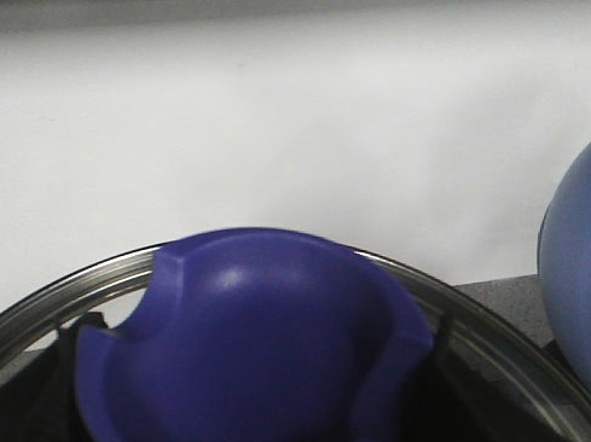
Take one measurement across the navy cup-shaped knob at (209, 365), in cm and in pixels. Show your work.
Real size: about 5.3 cm
Edges: (76, 365), (417, 365)
Apparent size = 417 - 76 = 341 px
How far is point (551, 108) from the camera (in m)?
0.461
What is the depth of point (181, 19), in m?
0.368
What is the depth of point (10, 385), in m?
0.080
